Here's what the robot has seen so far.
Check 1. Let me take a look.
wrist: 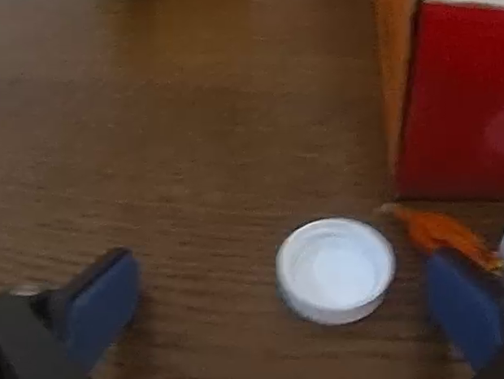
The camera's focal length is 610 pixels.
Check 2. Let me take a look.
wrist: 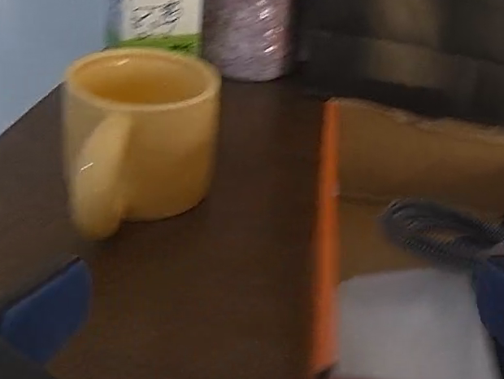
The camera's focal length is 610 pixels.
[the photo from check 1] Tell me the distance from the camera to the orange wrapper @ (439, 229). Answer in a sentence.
The image puts the orange wrapper @ (439, 229) at a depth of 16.7 cm.
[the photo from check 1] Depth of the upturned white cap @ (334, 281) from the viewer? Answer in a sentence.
The image puts the upturned white cap @ (334, 281) at a depth of 15.4 cm.
